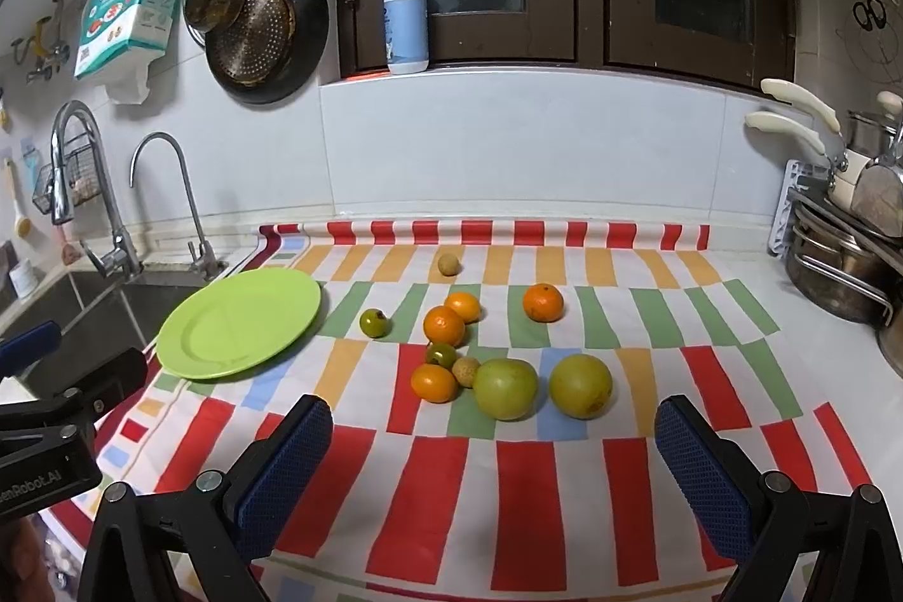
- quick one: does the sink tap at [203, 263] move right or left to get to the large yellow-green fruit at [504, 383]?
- Right
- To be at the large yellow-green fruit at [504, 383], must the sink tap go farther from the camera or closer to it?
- Closer
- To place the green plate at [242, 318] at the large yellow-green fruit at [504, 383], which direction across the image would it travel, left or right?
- Right
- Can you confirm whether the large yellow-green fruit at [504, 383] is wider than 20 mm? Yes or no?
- Yes
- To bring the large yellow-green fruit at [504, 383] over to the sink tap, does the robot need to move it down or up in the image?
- Up
